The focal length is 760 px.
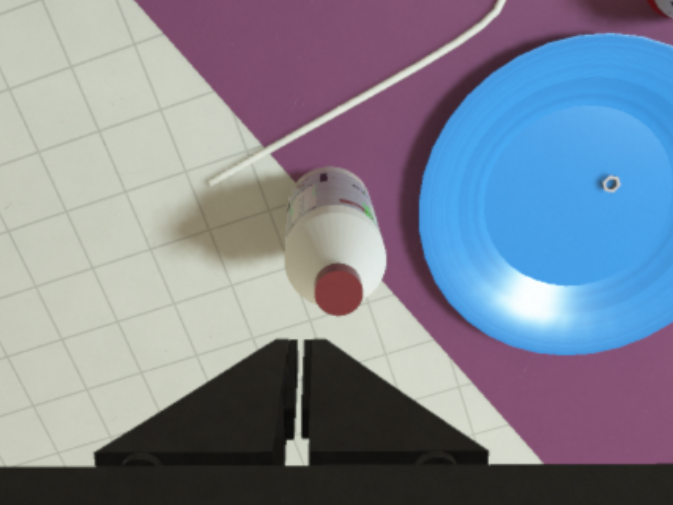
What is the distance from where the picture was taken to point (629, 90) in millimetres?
596

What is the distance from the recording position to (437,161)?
598mm

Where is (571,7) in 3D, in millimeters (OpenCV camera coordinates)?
(179, -187, 581)

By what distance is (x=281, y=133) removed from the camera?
60.5 centimetres

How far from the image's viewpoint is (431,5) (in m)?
0.576

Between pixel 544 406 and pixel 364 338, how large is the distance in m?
0.180

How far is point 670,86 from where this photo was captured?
1.939ft

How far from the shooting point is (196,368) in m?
0.678

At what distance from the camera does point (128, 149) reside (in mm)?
605

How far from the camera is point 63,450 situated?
703 millimetres

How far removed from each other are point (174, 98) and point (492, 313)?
318 mm

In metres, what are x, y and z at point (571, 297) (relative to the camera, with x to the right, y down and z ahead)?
(0.201, 0.038, 0.659)
